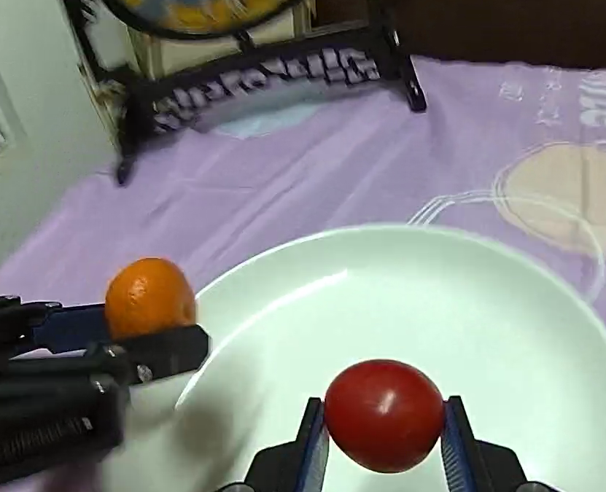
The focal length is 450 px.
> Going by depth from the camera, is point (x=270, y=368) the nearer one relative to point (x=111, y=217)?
yes
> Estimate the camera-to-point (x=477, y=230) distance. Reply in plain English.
Roughly 30.0 centimeters.
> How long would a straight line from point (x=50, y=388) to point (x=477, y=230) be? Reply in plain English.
Around 28.0 centimeters.
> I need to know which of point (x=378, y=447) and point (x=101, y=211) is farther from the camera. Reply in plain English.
Looks like point (x=101, y=211).
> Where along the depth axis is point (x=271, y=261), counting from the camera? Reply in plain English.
The depth is 28.2 centimeters.
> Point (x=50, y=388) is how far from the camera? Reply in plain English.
9.8 centimeters or so.
